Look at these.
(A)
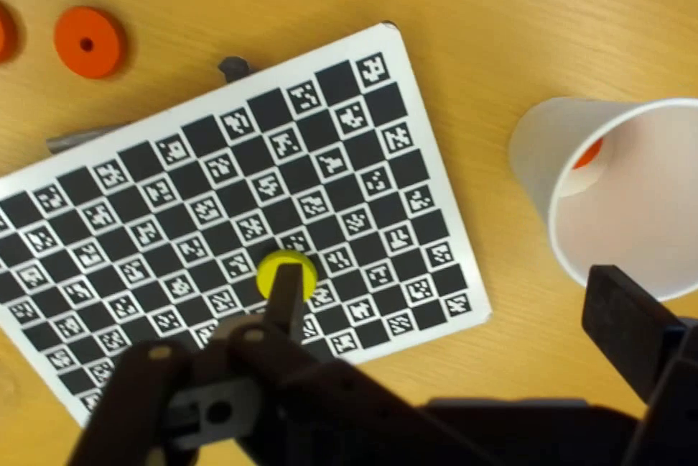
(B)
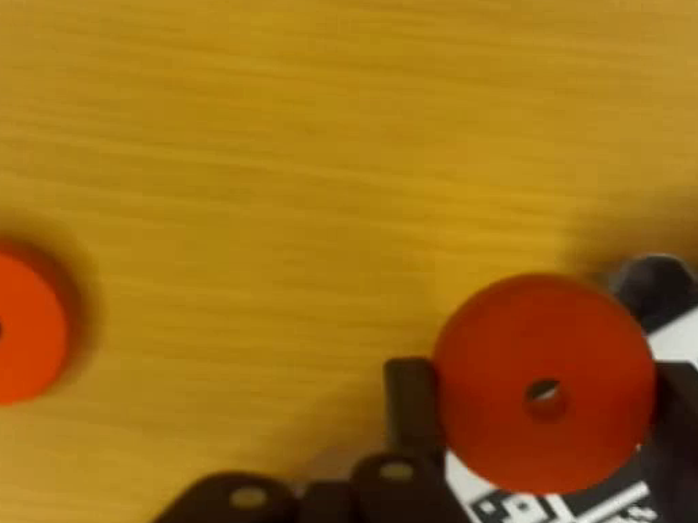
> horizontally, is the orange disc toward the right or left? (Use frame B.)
right
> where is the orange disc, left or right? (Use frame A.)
left
